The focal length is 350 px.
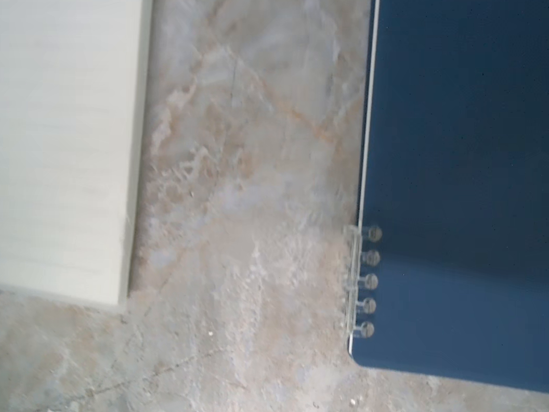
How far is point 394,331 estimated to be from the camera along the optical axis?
0.145 metres

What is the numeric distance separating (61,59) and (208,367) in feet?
0.529

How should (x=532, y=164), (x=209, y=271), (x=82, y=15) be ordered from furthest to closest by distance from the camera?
(x=82, y=15)
(x=209, y=271)
(x=532, y=164)

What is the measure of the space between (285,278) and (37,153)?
142 mm

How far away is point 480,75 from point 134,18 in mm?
159

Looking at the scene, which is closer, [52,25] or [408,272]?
[408,272]

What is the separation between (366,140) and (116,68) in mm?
126

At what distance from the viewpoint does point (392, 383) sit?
5.77 inches

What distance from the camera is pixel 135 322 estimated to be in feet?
0.583

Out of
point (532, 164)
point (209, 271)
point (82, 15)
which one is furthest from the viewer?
point (82, 15)

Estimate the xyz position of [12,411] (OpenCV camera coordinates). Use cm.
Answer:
(-14.3, 10.6, 19.3)

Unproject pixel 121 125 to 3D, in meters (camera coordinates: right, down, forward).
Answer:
(-0.074, -0.036, 0.182)

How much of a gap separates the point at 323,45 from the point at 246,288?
108 mm

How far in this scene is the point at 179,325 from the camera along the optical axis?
17.2 centimetres

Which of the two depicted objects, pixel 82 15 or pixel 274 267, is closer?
pixel 274 267

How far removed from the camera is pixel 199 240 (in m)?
0.171

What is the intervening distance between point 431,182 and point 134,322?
6.07 inches

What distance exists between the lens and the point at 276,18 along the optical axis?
0.167 m

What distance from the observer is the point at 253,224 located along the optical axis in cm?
16.5

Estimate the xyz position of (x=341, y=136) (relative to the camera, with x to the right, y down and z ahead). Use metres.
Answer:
(0.030, -0.028, 0.157)

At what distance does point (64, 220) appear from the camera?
186mm

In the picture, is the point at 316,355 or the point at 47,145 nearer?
the point at 316,355

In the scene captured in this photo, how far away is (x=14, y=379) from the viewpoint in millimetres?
194
